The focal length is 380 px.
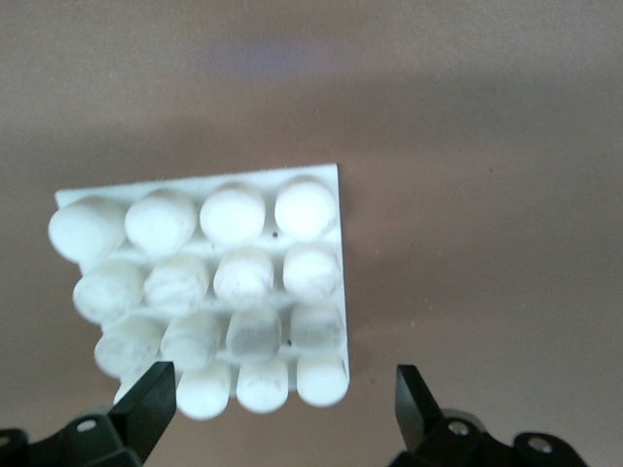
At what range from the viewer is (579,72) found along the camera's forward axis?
167 mm

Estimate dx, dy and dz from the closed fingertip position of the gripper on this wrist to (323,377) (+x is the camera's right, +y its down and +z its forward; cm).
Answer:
(1.6, 1.6, 3.6)

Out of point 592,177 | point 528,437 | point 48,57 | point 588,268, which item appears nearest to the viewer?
point 528,437

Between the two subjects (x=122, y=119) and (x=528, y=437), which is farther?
(x=122, y=119)

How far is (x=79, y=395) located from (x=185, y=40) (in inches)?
8.10

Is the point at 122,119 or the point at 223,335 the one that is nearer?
the point at 122,119

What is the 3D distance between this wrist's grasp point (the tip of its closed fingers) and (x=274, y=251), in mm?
58

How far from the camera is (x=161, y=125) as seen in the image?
16.6cm

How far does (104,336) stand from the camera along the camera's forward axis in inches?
7.23

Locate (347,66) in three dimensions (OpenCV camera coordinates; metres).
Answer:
(0.014, -0.072, 0.161)

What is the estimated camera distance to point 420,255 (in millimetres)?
198

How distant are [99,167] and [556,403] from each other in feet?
0.993

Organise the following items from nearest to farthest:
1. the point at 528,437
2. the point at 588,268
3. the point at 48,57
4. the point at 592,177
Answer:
the point at 528,437, the point at 48,57, the point at 592,177, the point at 588,268

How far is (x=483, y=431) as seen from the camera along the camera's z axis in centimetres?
10.5

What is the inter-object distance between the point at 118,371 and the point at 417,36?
0.209 m

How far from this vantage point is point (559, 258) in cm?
20.3

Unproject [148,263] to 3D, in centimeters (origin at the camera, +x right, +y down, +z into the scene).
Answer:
(-8.1, 1.4, 18.5)

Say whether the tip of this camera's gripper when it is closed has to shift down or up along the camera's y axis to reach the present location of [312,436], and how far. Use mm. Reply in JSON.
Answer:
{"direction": "down", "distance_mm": 72}

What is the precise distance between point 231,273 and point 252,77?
88mm

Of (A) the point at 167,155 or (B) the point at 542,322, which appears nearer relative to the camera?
(A) the point at 167,155

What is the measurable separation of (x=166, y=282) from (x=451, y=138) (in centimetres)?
14.9

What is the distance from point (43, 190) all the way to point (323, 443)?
219mm

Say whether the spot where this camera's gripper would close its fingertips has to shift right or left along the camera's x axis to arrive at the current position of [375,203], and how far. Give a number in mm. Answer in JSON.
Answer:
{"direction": "right", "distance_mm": 41}

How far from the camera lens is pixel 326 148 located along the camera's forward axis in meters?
0.174

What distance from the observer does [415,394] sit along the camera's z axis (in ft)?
0.404

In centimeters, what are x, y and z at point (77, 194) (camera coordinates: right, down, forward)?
(-11.0, -1.9, 17.4)

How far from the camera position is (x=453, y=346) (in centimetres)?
22.2
